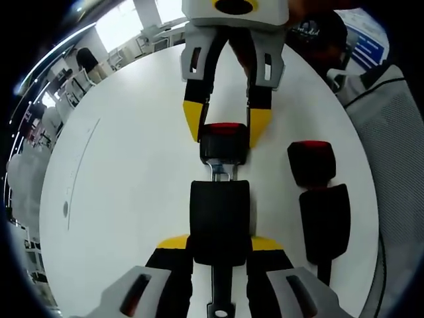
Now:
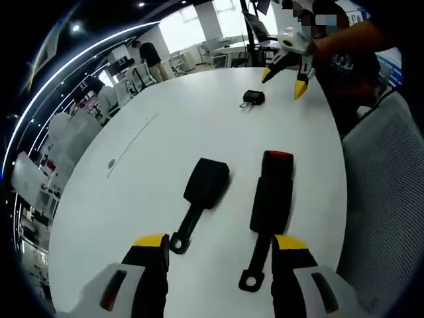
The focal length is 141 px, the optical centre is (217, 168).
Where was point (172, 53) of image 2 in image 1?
[110, 51]
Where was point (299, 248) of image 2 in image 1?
on the gripper
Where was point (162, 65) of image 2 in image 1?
[101, 67]
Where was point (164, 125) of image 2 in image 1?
[112, 132]
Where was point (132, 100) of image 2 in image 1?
[72, 112]
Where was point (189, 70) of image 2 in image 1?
[128, 63]
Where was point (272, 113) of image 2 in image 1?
hidden
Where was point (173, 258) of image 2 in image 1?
out of view
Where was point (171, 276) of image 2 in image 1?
out of view
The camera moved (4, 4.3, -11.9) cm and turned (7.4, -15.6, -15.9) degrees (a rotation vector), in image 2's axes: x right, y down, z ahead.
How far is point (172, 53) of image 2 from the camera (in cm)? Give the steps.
In image 1: (110, 51)
Lens distortion: too large to triangulate
Depth ≈ 281.4 cm
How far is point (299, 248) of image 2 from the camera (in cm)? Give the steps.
In image 1: it moves with the camera, so can't triangulate
Depth ≈ 7.6 cm
